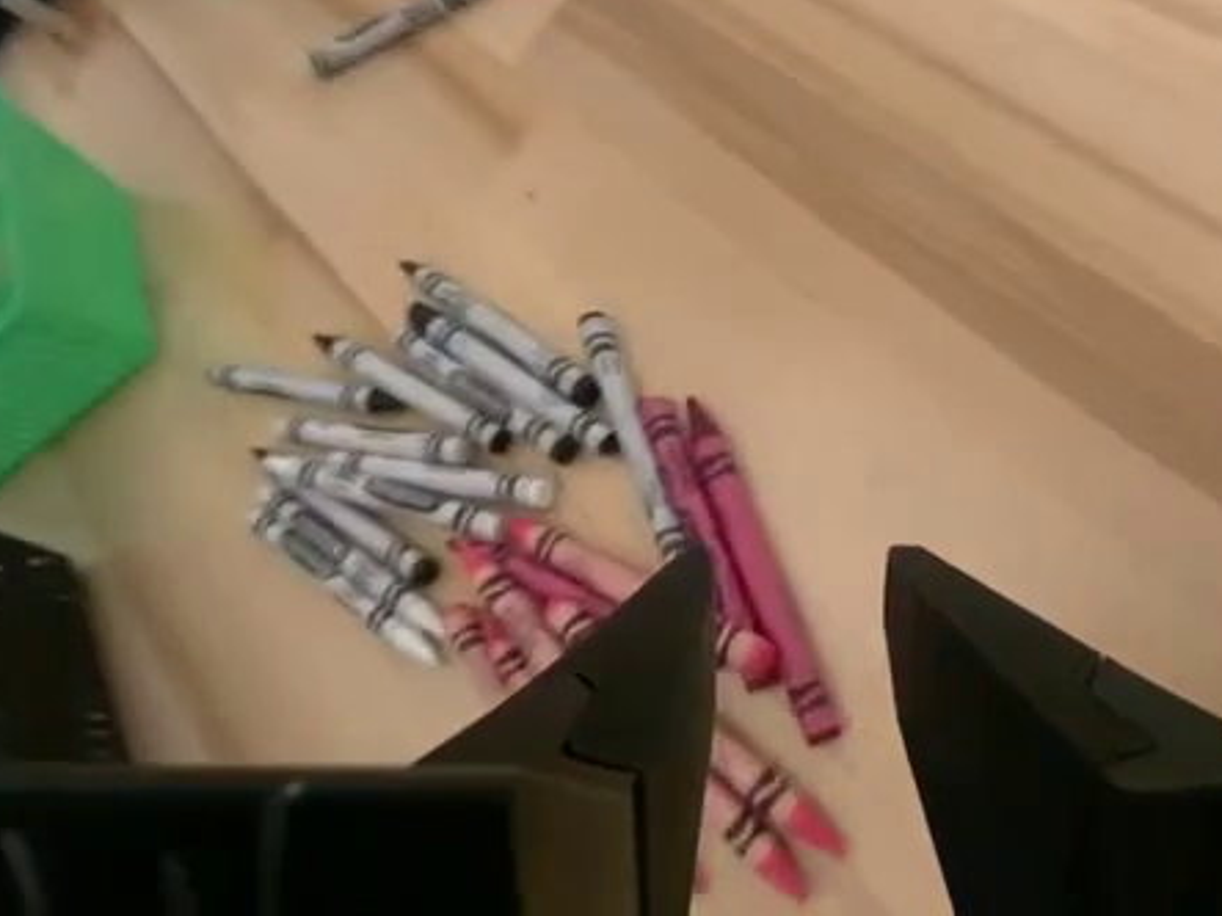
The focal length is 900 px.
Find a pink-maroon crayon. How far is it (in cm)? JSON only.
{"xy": [820, 718], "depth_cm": 20.4}
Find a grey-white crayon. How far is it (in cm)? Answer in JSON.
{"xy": [451, 299], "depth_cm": 27.8}
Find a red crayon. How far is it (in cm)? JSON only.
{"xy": [746, 652], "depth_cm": 20.7}
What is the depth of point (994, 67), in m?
0.230
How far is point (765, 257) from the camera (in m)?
0.244
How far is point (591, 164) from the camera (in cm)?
27.6
